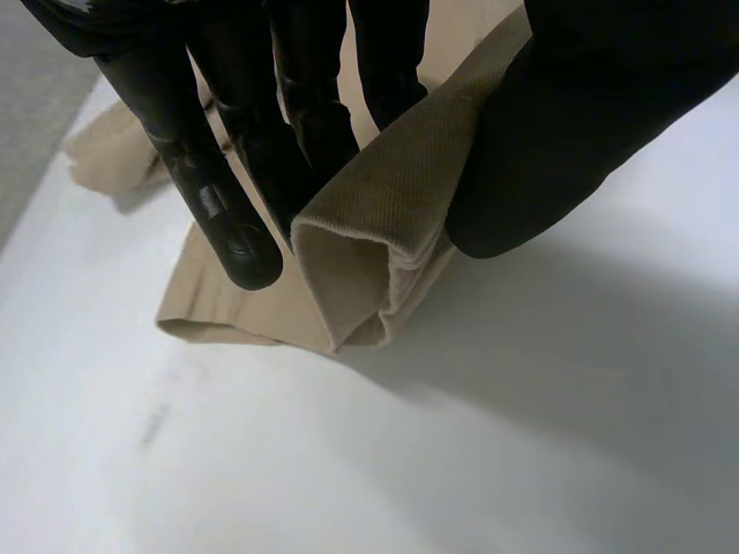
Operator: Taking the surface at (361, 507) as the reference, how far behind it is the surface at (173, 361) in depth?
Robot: Approximately 104 mm
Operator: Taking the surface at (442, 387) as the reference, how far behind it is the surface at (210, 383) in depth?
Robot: Approximately 73 mm
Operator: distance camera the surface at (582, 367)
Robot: Approximately 155 mm
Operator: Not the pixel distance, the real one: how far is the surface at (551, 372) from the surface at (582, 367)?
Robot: Approximately 10 mm
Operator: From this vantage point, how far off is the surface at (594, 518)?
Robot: Approximately 140 mm
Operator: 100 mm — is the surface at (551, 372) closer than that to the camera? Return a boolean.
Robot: False
